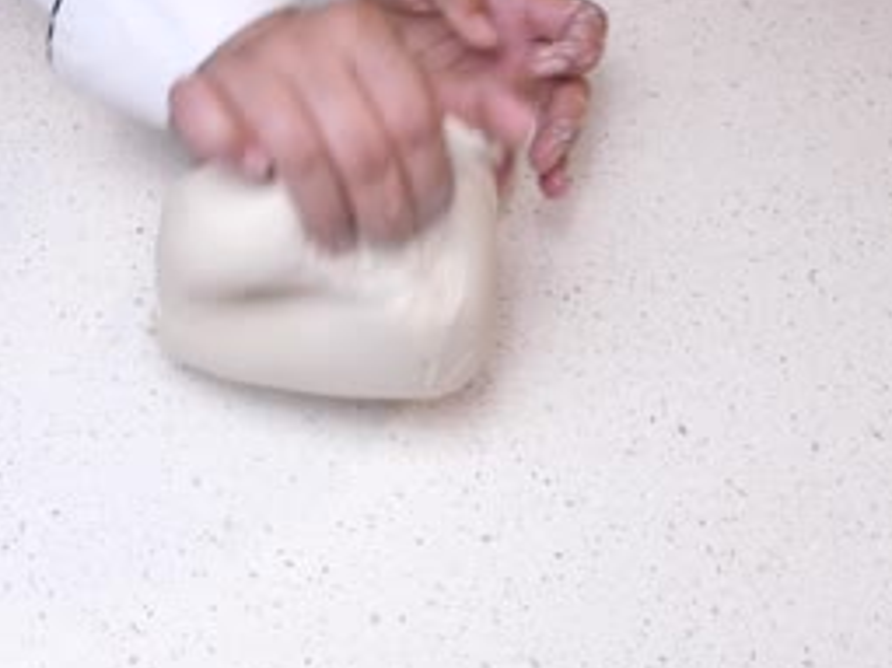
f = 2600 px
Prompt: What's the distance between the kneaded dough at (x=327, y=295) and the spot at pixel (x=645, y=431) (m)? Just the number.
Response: 0.21

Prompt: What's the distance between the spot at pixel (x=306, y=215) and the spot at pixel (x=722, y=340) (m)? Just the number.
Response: 0.29

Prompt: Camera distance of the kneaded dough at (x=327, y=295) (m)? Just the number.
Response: 1.23

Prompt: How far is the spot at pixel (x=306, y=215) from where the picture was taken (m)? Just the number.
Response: 1.20

